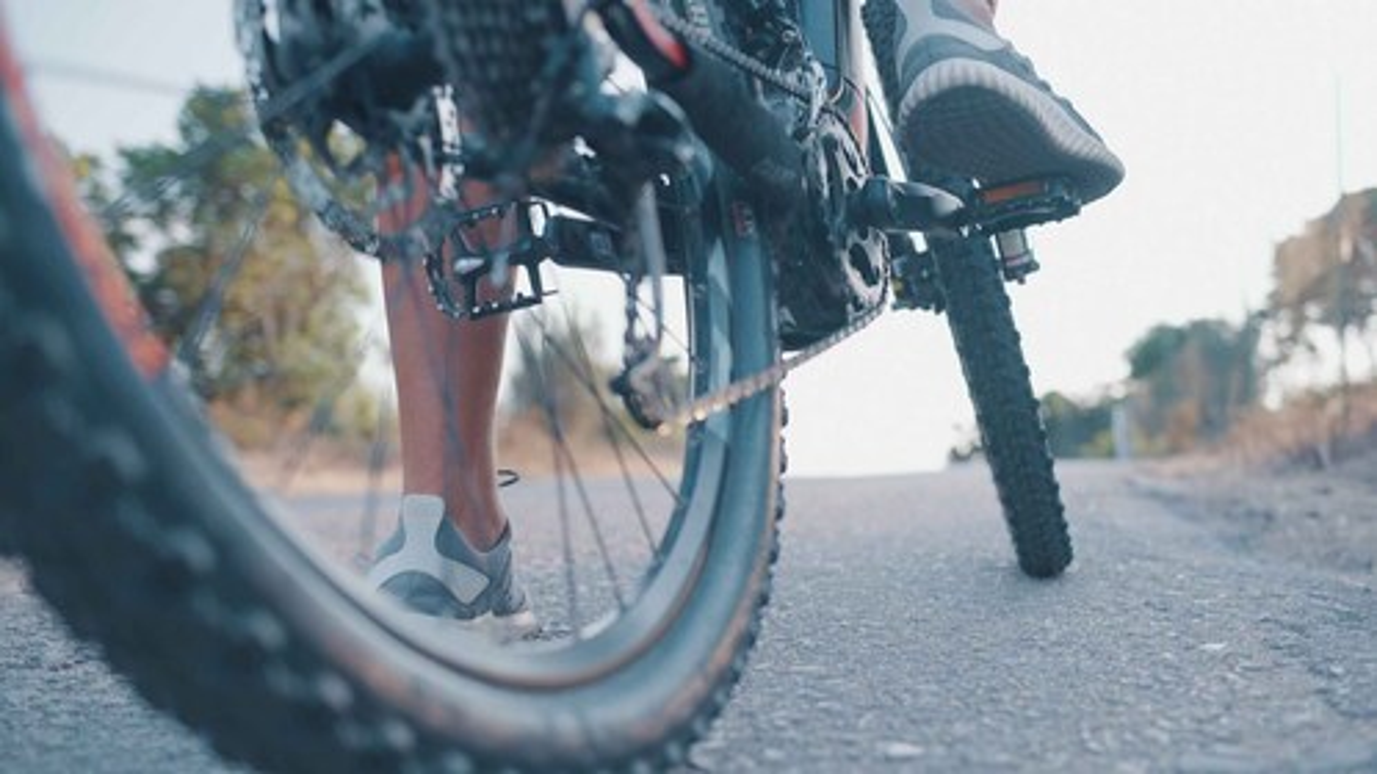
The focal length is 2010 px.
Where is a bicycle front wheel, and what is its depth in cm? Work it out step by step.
Pixel: (1005, 402)
Endpoints: (958, 241), (1052, 576)
Span in the image = sqrt((1052 - 958)**2 + (576 - 241)**2) = 348 px
Real span ~ 41.0 cm
Depth = focal length * real span / span in the image = 2010 * 41.0 / 348 = 236.8 cm
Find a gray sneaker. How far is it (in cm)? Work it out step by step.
Pixel: (452, 573)
Endpoints: (391, 537), (537, 628)
Span in the image = sqrt((537 - 391)**2 + (628 - 537)**2) = 172 px
Real span ~ 16.2 cm
Depth = focal length * real span / span in the image = 2010 * 16.2 / 172 = 189.3 cm
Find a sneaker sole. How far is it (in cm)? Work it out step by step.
Pixel: (999, 131)
Endpoints: (905, 98), (1121, 172)
Span in the image = sqrt((1121 - 905)**2 + (172 - 98)**2) = 228 px
Real span ~ 23.0 cm
Depth = focal length * real span / span in the image = 2010 * 23.0 / 228 = 202.8 cm
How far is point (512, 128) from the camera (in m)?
1.50
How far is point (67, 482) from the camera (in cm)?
114.3
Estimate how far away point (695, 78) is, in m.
1.68
